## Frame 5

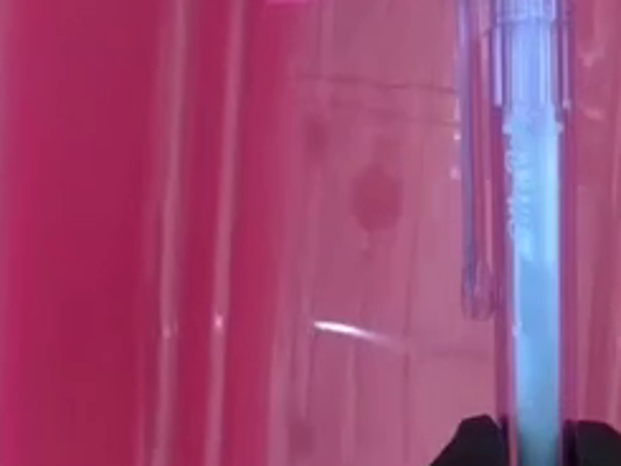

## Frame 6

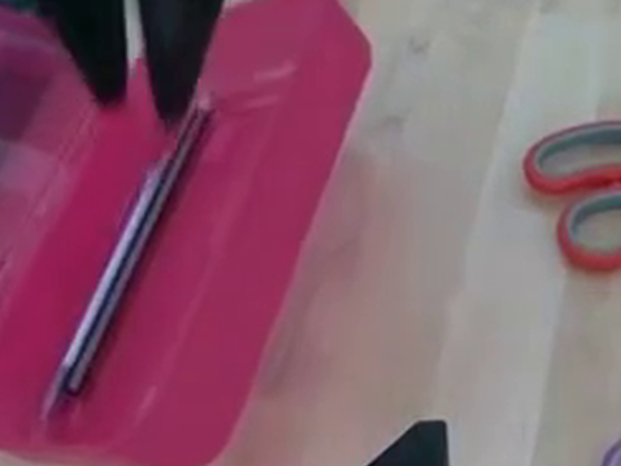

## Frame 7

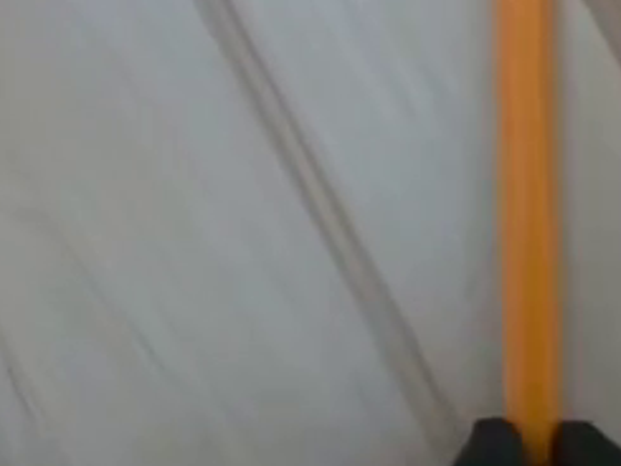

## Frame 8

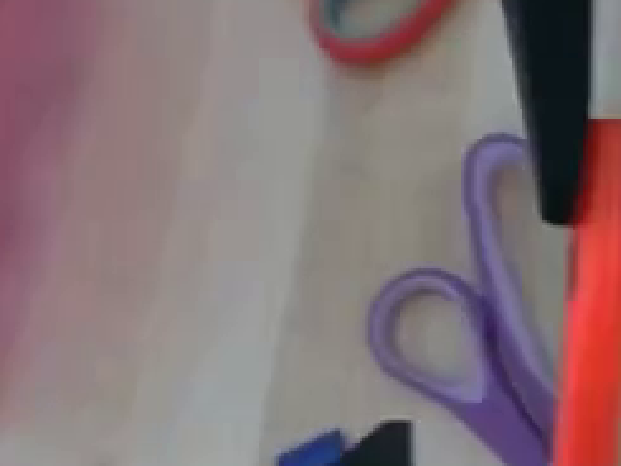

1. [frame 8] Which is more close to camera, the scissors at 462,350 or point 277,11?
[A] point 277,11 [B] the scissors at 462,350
B
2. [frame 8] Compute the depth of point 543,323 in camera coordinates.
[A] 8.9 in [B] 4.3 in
A
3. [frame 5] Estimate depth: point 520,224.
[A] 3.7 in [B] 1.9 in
A
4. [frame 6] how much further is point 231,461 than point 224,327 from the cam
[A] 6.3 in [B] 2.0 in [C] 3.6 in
B
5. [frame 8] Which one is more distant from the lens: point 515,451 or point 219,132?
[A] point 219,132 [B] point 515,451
A
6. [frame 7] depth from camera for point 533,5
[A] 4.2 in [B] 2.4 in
A
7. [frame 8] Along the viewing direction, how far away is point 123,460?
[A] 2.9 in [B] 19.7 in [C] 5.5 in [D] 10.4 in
D
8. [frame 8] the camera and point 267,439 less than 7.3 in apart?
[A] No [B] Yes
A
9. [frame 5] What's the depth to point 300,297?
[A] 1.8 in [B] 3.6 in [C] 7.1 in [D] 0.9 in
C
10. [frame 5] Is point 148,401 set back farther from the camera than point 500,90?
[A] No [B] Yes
B
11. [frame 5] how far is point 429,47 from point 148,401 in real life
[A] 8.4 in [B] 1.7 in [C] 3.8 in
C
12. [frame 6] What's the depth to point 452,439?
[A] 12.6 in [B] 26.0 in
A
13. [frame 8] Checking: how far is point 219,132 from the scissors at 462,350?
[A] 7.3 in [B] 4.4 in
B
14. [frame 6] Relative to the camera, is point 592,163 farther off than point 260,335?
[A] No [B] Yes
B
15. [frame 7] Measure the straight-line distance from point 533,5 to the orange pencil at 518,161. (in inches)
0.8 in.
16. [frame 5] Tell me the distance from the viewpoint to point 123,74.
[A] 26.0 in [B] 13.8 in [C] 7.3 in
C
